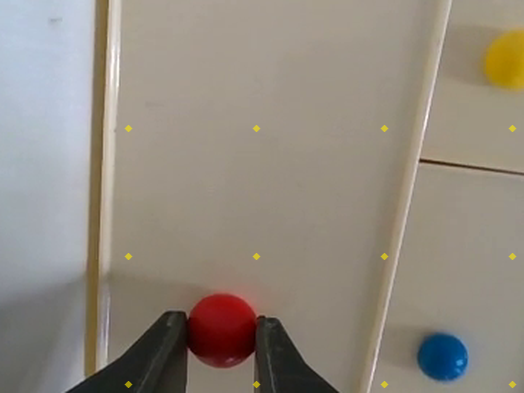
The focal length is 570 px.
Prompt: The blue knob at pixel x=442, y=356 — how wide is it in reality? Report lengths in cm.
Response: That'd be about 1.9 centimetres.

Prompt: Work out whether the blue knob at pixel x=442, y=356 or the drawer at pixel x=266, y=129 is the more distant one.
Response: The blue knob is further.

